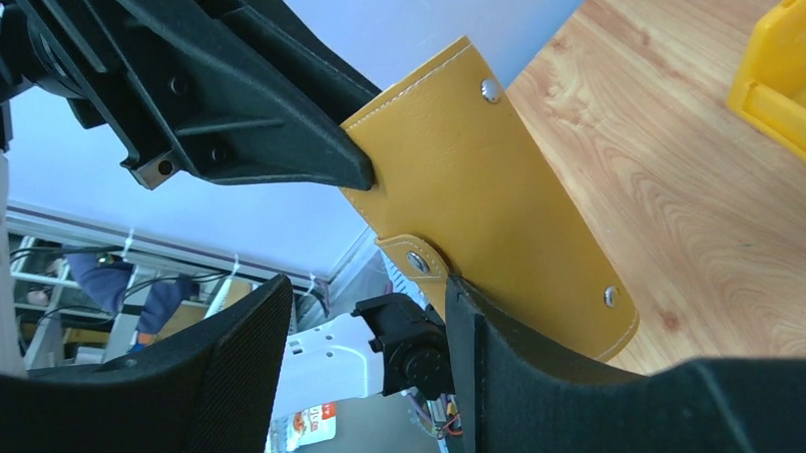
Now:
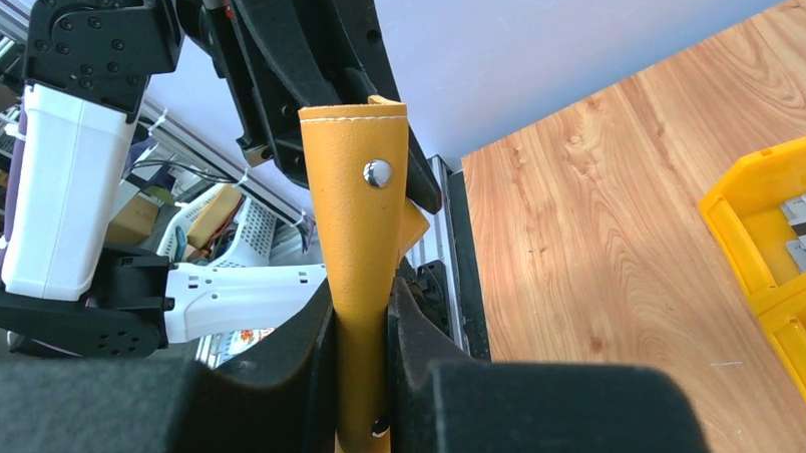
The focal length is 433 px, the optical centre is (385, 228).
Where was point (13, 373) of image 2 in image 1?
on the gripper
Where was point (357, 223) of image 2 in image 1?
moved
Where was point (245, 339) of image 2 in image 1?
[299, 430]
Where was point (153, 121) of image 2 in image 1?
[122, 246]
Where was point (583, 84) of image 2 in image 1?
[541, 28]
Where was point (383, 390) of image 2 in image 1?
moved
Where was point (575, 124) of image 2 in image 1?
[548, 74]
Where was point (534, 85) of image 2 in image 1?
[487, 52]
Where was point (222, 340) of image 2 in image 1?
[279, 437]
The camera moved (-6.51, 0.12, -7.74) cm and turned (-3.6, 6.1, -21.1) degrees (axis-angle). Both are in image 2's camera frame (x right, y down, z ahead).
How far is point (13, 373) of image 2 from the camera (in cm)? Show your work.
Same point in image 1: it moves with the camera, so can't triangulate
Depth ≈ 3.3 cm
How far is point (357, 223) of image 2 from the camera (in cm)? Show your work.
Same point in image 1: it moved, so can't triangulate
Depth ≈ 10.4 cm
